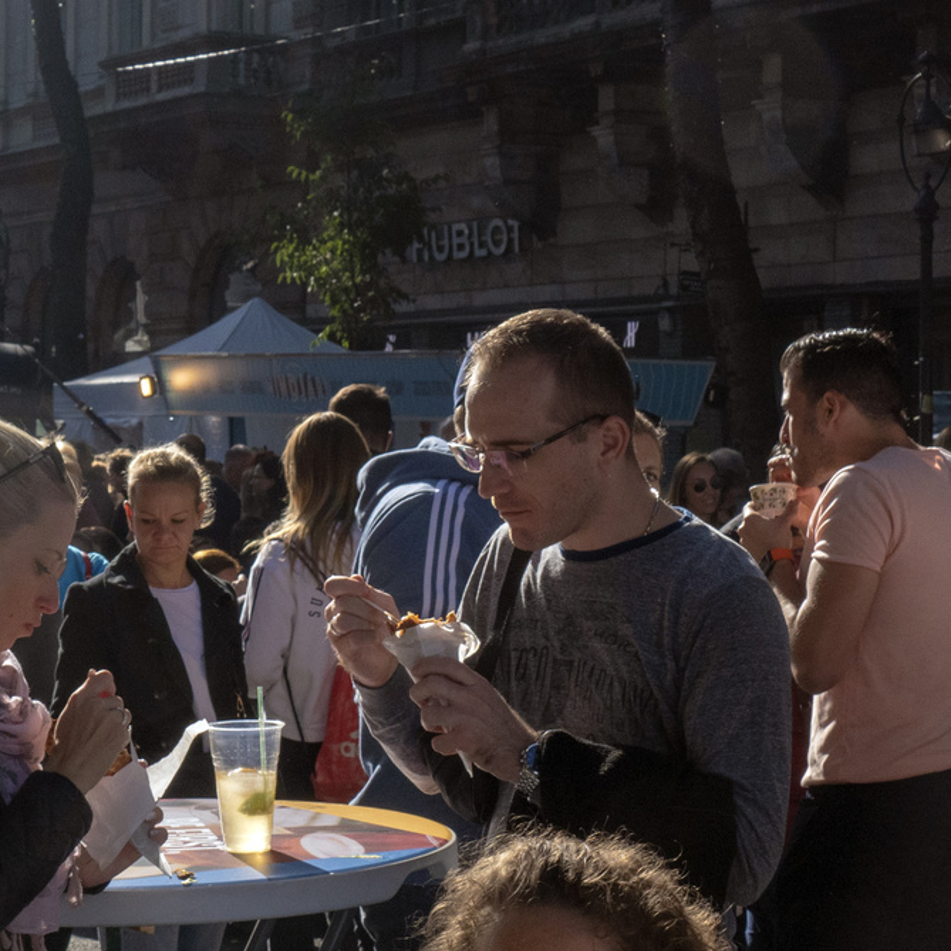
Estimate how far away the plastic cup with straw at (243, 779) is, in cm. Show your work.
Opposite edges: (243, 720), (243, 853)
Real size ≈ 23.3 cm
Apparent size = 853 - 720 = 133 px
Focal length ≈ 1980 px
Depth = focal length · real size / apparent size = 1980 · 23.3 / 133 = 346.9 cm
